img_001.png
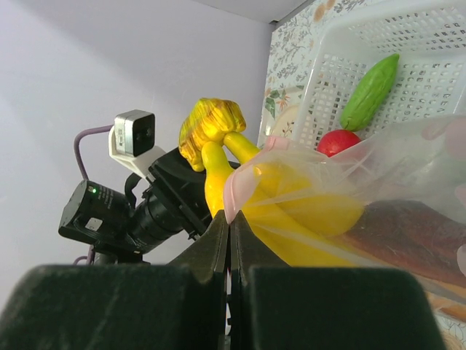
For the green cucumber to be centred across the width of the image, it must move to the left.
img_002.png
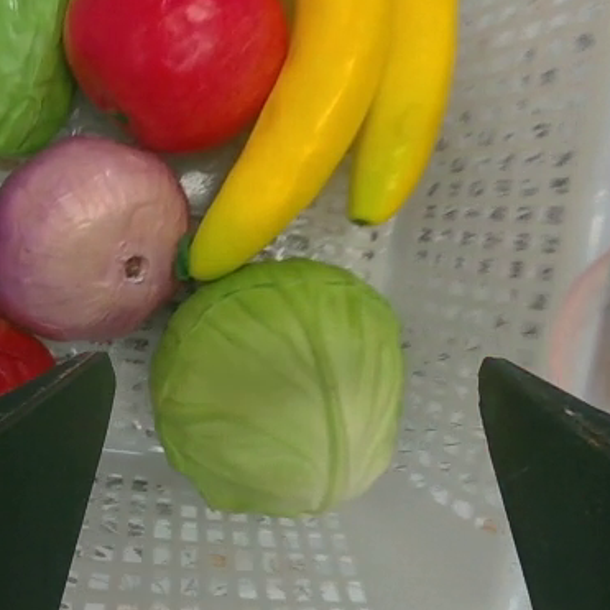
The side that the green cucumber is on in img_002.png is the left.
